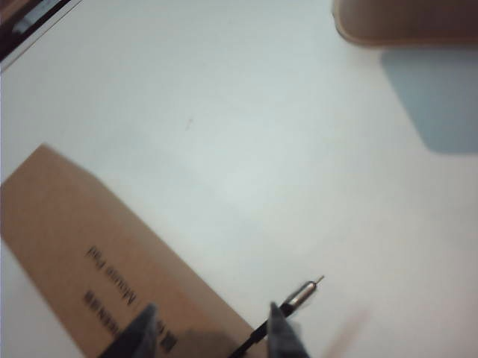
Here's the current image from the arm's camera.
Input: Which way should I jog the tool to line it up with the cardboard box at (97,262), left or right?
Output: left
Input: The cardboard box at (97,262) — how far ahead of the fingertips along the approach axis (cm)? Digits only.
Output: 10.3
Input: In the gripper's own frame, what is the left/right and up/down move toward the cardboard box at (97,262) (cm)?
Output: 8.8 to the left / 7.5 down
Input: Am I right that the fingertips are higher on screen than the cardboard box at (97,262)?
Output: no
